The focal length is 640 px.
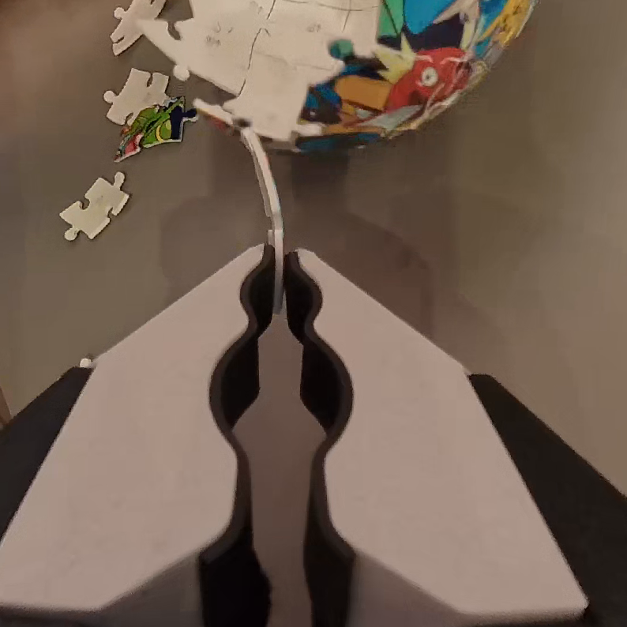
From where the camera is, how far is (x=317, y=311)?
11.2cm

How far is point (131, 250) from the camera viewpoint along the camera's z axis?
0.873 feet

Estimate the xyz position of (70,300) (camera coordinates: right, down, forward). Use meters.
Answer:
(-0.109, -0.006, 0.275)

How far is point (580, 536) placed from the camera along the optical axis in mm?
73

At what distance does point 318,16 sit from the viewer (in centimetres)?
19.6

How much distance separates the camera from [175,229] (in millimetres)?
257

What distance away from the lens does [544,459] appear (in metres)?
0.083

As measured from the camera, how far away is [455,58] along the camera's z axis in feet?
0.472

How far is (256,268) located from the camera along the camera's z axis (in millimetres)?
121

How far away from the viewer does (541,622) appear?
6.5 cm
